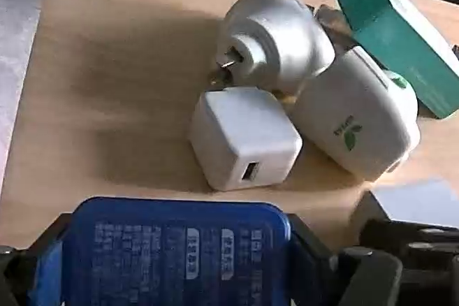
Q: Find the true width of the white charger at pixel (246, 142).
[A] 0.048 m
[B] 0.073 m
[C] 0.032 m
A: [A] 0.048 m
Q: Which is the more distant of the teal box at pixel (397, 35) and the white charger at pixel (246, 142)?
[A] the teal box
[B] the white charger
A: [A] the teal box
